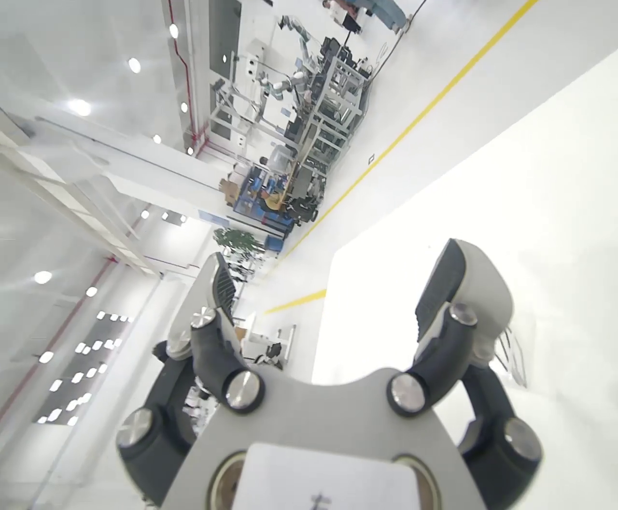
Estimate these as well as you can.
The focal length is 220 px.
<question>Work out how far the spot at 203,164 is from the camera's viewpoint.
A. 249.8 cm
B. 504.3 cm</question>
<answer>B.</answer>
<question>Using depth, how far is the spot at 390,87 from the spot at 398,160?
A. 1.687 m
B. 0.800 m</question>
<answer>A.</answer>
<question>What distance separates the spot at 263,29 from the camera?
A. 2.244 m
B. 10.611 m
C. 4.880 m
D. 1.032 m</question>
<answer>C.</answer>
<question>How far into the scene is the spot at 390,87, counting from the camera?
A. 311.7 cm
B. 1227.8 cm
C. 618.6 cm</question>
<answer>A.</answer>
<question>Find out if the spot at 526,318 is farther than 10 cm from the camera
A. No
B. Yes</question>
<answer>B.</answer>
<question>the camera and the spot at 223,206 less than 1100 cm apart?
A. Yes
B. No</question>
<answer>A.</answer>
